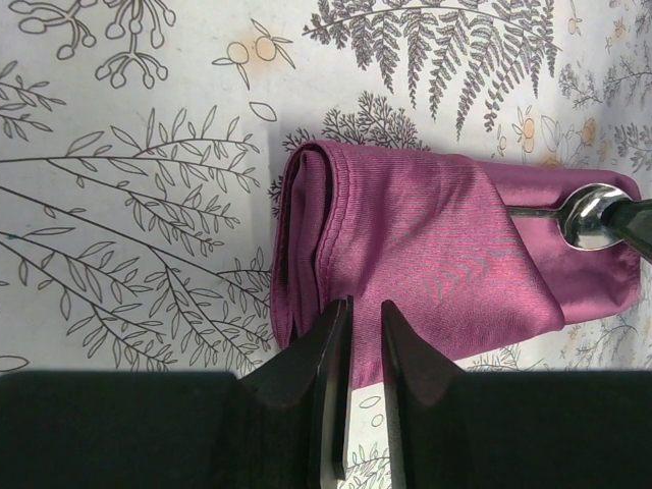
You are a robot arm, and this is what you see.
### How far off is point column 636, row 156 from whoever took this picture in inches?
12.1

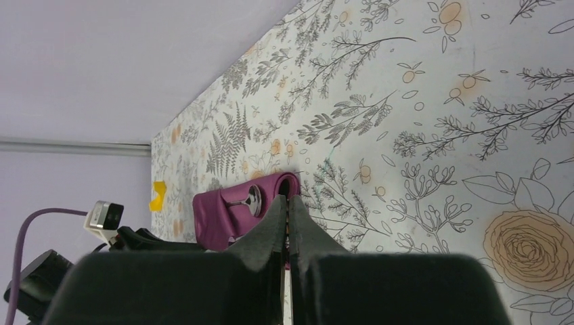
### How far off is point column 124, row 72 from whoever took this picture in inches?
17.0

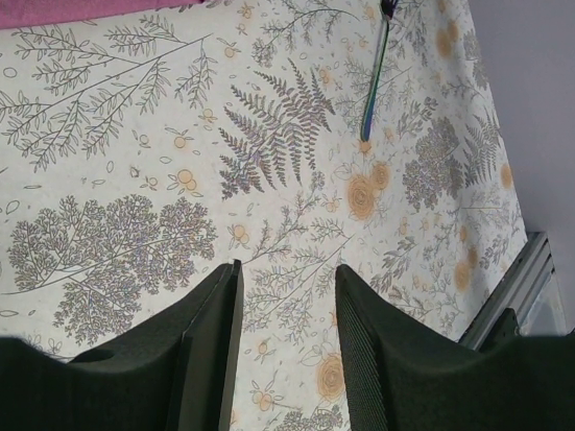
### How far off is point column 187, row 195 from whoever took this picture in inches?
12.4

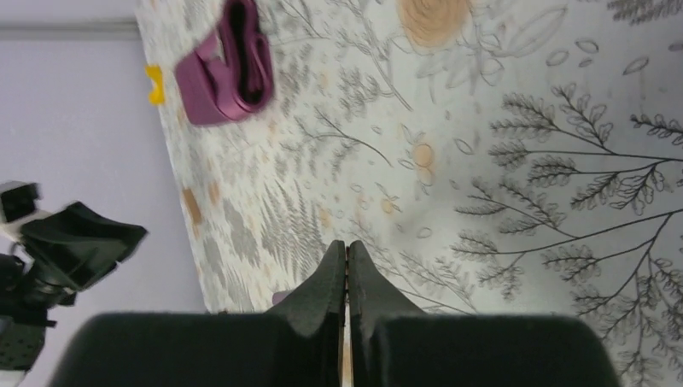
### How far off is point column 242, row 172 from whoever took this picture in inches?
16.2

